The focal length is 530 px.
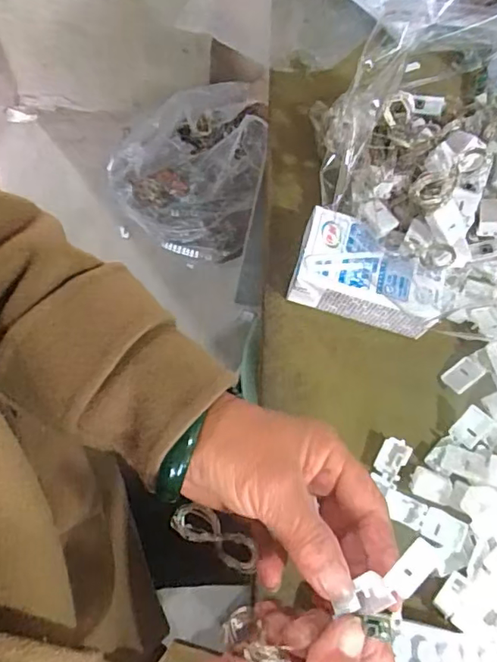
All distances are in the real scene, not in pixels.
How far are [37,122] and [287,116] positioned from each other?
38.51 inches

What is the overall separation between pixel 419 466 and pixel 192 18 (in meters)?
0.548

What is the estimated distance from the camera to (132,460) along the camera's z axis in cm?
27.6

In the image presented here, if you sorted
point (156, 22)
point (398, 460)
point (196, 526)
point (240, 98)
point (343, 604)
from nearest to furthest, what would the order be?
1. point (343, 604)
2. point (196, 526)
3. point (398, 460)
4. point (156, 22)
5. point (240, 98)

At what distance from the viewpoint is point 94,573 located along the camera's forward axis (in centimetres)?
36.2

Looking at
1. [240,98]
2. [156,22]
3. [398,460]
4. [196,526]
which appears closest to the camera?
[196,526]

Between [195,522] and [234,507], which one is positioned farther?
[195,522]

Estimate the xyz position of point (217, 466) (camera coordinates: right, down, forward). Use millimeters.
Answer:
(-15, 64, 252)

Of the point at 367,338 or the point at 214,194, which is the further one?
the point at 214,194

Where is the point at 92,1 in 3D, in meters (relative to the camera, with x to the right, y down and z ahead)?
(-0.286, -0.605, 0.978)

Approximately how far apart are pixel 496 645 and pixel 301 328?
0.241 metres

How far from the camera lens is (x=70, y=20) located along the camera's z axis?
3.327 feet

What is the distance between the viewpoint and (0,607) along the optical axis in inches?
7.98

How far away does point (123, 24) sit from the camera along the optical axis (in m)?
1.019

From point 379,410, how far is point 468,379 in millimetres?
72

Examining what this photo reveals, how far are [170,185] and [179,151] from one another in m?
0.069

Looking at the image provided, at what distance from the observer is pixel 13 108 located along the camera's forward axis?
1.218m

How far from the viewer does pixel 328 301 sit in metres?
0.396

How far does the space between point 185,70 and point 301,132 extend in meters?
0.843

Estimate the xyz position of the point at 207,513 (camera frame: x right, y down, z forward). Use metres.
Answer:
(-0.024, 0.105, 0.304)

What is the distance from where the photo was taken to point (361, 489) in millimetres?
265

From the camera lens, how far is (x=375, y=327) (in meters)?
0.413

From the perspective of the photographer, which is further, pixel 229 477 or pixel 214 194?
pixel 214 194
